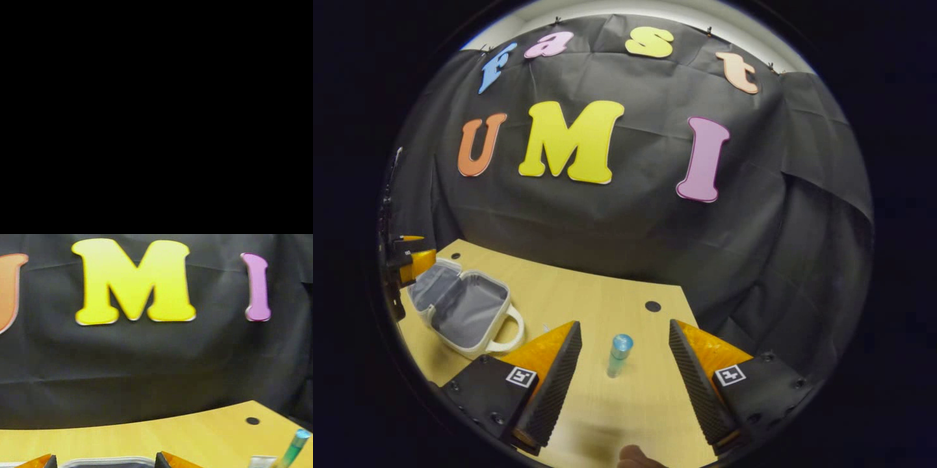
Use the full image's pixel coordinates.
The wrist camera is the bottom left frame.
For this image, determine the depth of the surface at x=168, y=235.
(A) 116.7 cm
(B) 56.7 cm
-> B
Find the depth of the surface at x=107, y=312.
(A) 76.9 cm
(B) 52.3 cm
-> B
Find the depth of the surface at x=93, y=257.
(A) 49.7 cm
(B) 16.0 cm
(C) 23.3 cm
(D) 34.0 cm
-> A
